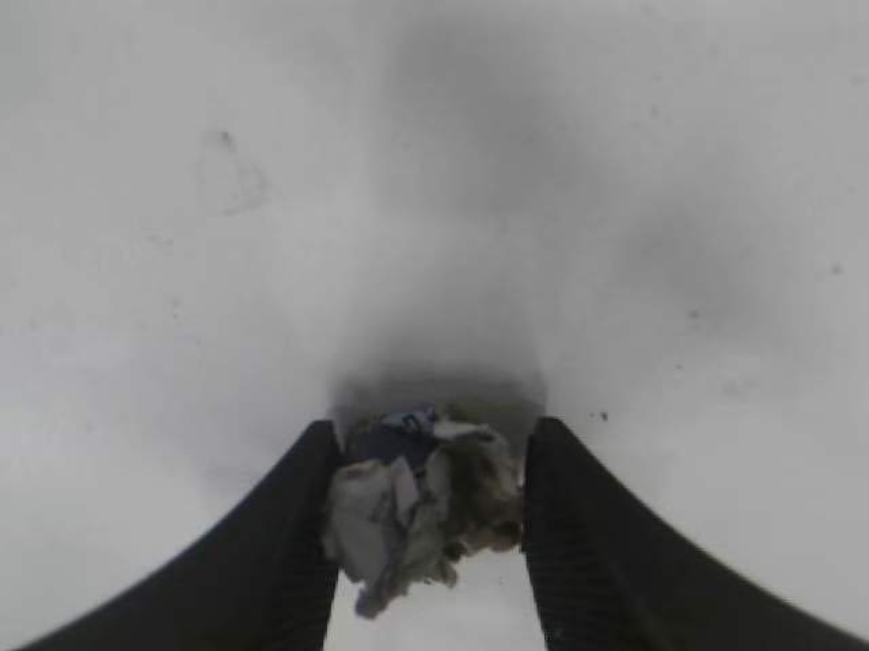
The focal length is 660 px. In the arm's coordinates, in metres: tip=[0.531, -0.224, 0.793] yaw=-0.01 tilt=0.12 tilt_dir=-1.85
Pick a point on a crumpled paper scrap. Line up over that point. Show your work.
Crumpled paper scrap: at (414, 509)
Where the gripper would land: (430, 439)
Gap right in the picture ≈ -0.002 m
Gap up in the picture ≈ 0.003 m
Picture right, in the arm's axes = (cos(yaw), sin(yaw)) = (cos(-0.01), sin(-0.01)) = (1.000, -0.010)
Picture up, in the arm's axes = (-sin(yaw), cos(yaw)) = (0.010, 1.000)
Move = gap right × picture right + gap up × picture up = -0.002 × (1.000, -0.010) + 0.003 × (0.010, 1.000) = (-0.002, 0.003) m
Goal = tip + move = (0.531, -0.224) + (-0.002, 0.003) = (0.529, -0.221) m
Length of the move = √((-0.002)² + 0.003²) = 0.004 m
Lined up already (within 0.02 m)? 0.004 < 0.02, so yes
